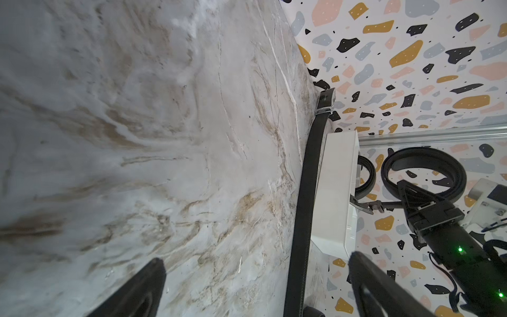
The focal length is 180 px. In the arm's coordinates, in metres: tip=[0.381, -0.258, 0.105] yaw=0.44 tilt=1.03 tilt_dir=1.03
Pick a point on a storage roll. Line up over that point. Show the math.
Storage roll: pixel (310, 193)
Going straight down, the gripper lands at: (163, 232)
Offset right in the picture ≈ 0.292 m
Offset up in the picture ≈ 0.003 m
Picture right, in the arm's axes = (cos(yaw), sin(yaw)) = (cos(0.44), sin(0.44)) = (0.905, 0.426)
Picture up, in the arm's axes = (-sin(yaw), cos(yaw)) = (-0.426, 0.905)
Move = offset right × picture right + offset up × picture up = 0.292 × (0.905, 0.426) + 0.003 × (-0.426, 0.905) = (0.263, 0.127) m
New position = tip + move = (0.381, -0.258) + (0.263, 0.127) = (0.644, -0.131) m
Distance to move = √(0.263² + 0.127²) = 0.292 m
Lined up to begin with (within 0.02 m)? 0.292 ≥ 0.02, so no
